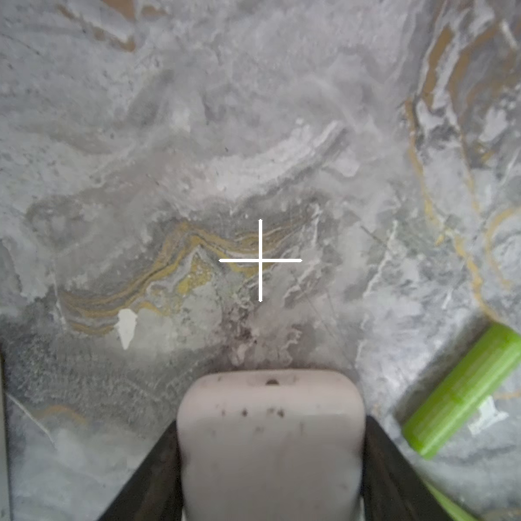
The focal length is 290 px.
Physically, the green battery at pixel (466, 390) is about 4 cm in length.
